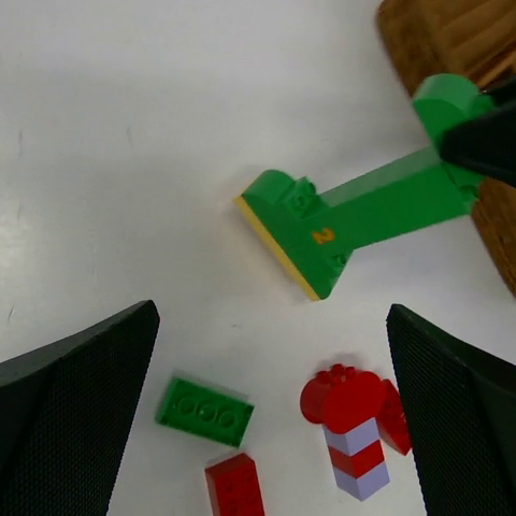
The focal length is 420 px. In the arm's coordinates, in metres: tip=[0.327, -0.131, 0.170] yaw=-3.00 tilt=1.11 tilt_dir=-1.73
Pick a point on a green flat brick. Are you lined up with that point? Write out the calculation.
Green flat brick: at (205, 410)
Where the gripper would land, going straight down: (160, 315)
Offset right in the image ~ 0.032 m
Offset up in the image ~ -0.064 m
Image right, in the arm's axes = (cos(yaw), sin(yaw)) = (cos(-3.00), sin(-3.00)) = (-0.990, -0.141)
Image up, in the arm's axes = (-sin(yaw), cos(yaw)) = (0.141, -0.990)
Move = offset right * image right + offset up * image up = 0.032 * (-0.990, -0.141) + (-0.064) * (0.141, -0.990) = (-0.041, 0.059) m
Target = tip + move = (0.327, -0.131) + (-0.041, 0.059) = (0.286, -0.072) m
Length of the move = sqrt((-0.041)**2 + 0.059**2) = 0.072 m
Lined up (within 0.02 m)? 0.072 >= 0.02, so no
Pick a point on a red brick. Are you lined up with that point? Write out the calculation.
Red brick: at (234, 485)
Where the gripper would land, going straight down: (160, 315)
Offset right in the image ~ 0.051 m
Offset up in the image ~ -0.112 m
Image right, in the arm's axes = (cos(yaw), sin(yaw)) = (cos(-3.00), sin(-3.00)) = (-0.990, -0.141)
Image up, in the arm's axes = (-sin(yaw), cos(yaw)) = (0.141, -0.990)
Move = offset right * image right + offset up * image up = 0.051 * (-0.990, -0.141) + (-0.112) * (0.141, -0.990) = (-0.066, 0.104) m
Target = tip + move = (0.327, -0.131) + (-0.066, 0.104) = (0.261, -0.027) m
Length of the move = sqrt((-0.066)**2 + 0.104**2) = 0.123 m
Lined up (within 0.02 m)? 0.123 >= 0.02, so no
